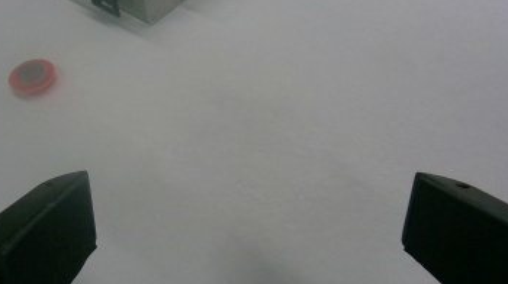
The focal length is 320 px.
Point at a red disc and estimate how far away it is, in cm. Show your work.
Position in the image: (32, 76)
Edges: (9, 76), (54, 76)
Size in the image = 54 - 9 = 45 px
Actual size ≈ 3.0 cm
Distance from the camera = focal length * actual size / size in the image = 320 * 3.0 / 45 = 21.3 cm
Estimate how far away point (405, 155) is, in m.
0.177
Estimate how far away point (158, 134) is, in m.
0.188
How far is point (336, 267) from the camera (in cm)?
14.8
